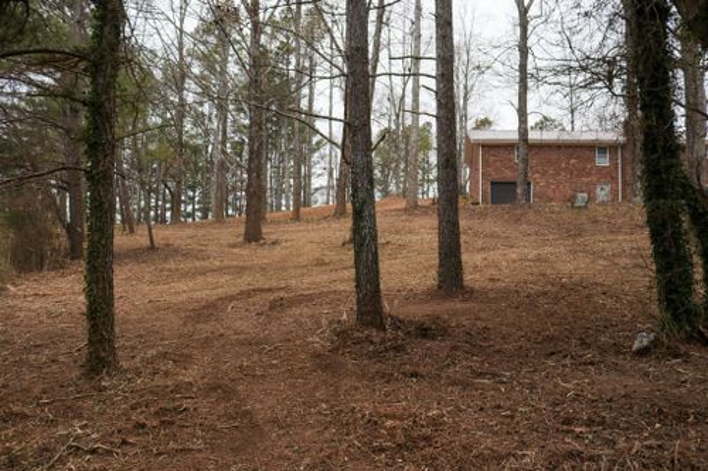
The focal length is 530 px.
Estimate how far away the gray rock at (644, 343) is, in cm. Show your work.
Edges: (633, 341), (654, 341)
Physical size ~ 19.6 cm
Apparent size = 654 - 633 = 21 px
Depth = focal length * physical size / apparent size = 530 * 19.6 / 21 = 494.7 cm
